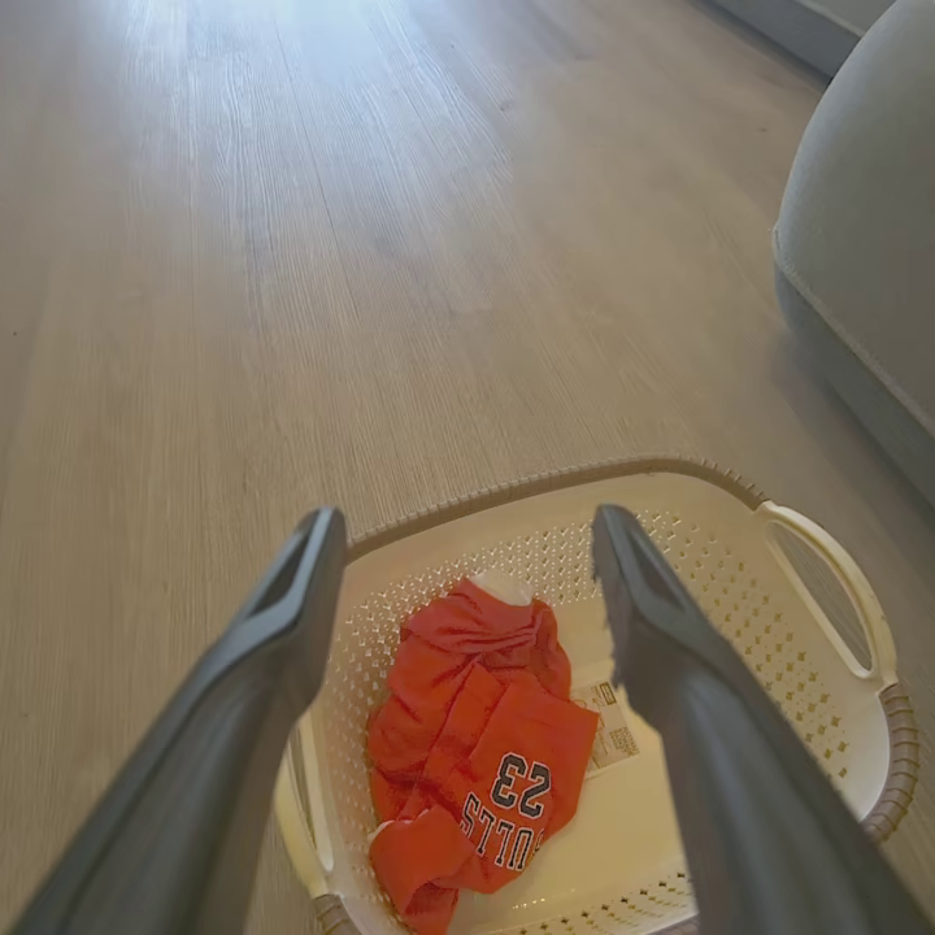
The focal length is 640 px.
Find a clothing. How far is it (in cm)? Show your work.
Position in the image: (477, 744)
Opposite edges: (369, 736), (578, 796)
Span in pixels = √((578 - 369)² + (796 - 736)²) = 217 px
Physical span ≈ 13.8 cm
Distance from the camera = focal length · physical span / span in pixels = 640 · 13.8 / 217 = 40.7 cm
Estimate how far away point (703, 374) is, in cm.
65.6
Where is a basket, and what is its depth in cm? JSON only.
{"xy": [778, 586], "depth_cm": 37.5}
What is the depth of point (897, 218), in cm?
43.1
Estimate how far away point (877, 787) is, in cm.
28.8
